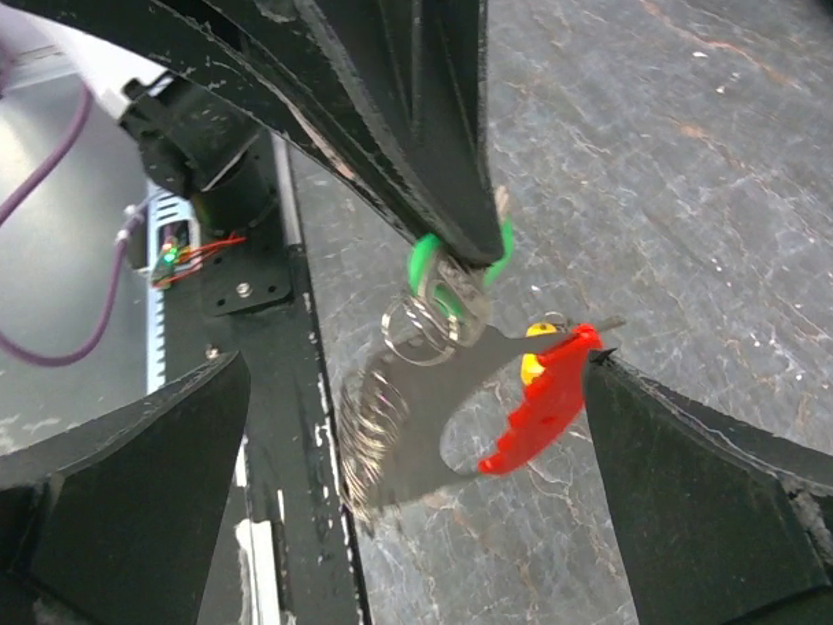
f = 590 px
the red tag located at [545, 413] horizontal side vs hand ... right
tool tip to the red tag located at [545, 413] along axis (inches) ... 0.9
